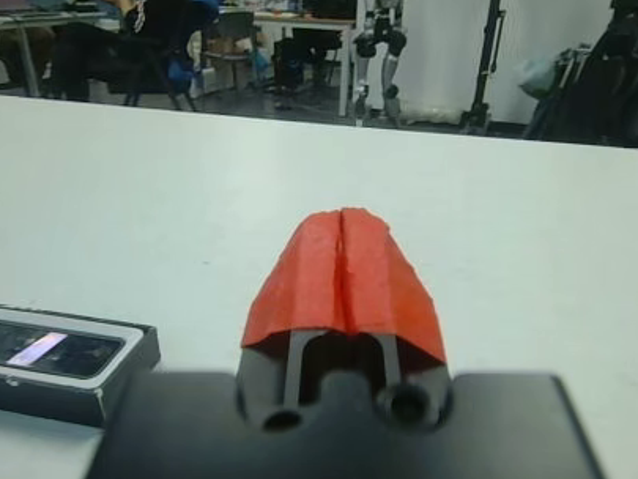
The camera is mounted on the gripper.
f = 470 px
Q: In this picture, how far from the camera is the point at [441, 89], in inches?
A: Approximately 130.2 in.
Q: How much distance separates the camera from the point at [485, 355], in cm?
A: Approximately 25.6 cm.
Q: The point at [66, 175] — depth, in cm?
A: Approximately 48.4 cm.
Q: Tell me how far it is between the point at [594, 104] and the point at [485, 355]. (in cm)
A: Approximately 223.8 cm.
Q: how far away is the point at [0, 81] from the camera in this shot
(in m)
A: Approximately 3.015 m.
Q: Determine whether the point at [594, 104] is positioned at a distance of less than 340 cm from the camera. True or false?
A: True.
